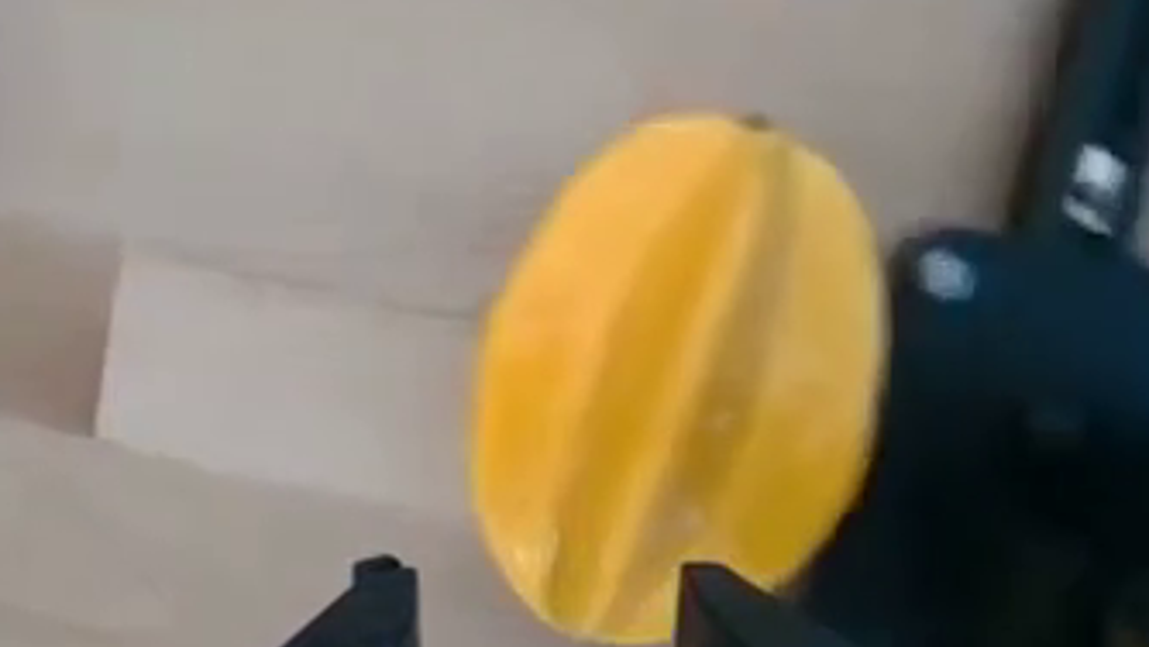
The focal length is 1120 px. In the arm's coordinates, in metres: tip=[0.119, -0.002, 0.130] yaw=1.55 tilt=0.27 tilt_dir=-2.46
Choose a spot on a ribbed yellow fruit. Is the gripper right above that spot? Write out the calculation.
Ribbed yellow fruit: pixel (682, 335)
Where the gripper would land: (590, 431)
Offset right in the picture ≈ 0.017 m
Offset up in the picture ≈ 0.017 m
Picture right, in the arm's axes = (cos(yaw), sin(yaw)) = (cos(1.55), sin(1.55)) = (0.021, 1.000)
Picture up, in the arm's axes = (-sin(yaw), cos(yaw)) = (-1.000, 0.021)
Move = offset right * picture right + offset up * picture up = 0.017 * (0.021, 1.000) + 0.017 * (-1.000, 0.021) = (-0.017, 0.017) m
New position = tip + move = (0.119, -0.002) + (-0.017, 0.017) = (0.102, 0.015) m
Length of the move = sqrt((-0.017)^2 + 0.017^2) = 0.024 m
Lined up (within 0.02 m)? 0.024 >= 0.02, so no
